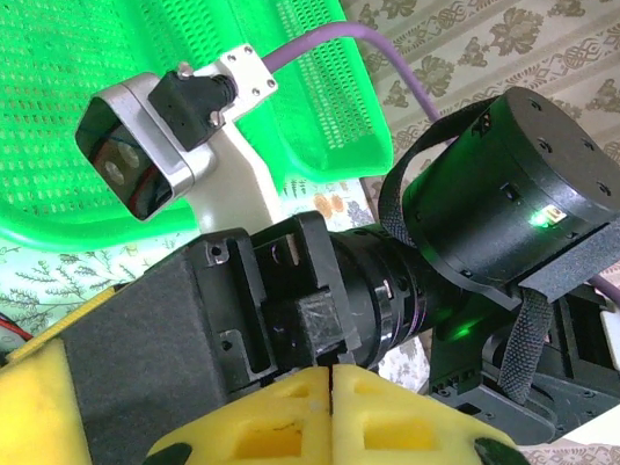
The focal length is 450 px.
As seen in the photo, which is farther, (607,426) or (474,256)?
(607,426)

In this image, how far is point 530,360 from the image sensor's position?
0.561 feet

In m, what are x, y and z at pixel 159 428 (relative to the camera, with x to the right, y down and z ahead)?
(-0.035, 0.046, 0.106)

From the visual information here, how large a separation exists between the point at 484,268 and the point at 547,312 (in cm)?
3.5

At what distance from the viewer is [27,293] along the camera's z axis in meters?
0.31

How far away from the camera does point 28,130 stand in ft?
1.12

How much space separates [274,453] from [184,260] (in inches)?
2.21

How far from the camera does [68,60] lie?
1.260 ft

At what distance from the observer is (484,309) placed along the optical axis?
0.18 metres

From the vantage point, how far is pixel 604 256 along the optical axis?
0.15m

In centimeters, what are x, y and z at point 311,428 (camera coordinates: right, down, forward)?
(0.0, 3.0, 6.9)

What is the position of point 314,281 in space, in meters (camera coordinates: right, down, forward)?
(0.001, 0.013, 0.125)

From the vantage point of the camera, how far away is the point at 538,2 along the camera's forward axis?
610 mm

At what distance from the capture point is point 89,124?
0.16 m

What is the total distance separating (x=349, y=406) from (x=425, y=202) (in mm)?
107

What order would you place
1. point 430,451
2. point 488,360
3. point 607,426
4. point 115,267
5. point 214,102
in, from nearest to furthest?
1. point 430,451
2. point 214,102
3. point 488,360
4. point 607,426
5. point 115,267

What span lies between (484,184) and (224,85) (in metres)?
0.10

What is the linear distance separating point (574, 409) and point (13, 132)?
1.274 feet

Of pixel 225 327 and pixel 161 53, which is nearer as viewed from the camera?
pixel 225 327

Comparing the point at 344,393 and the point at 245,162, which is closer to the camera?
the point at 344,393

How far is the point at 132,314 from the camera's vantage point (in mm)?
110

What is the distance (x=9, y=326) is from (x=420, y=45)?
2.172 feet

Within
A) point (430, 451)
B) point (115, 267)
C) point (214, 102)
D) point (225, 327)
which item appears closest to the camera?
point (430, 451)
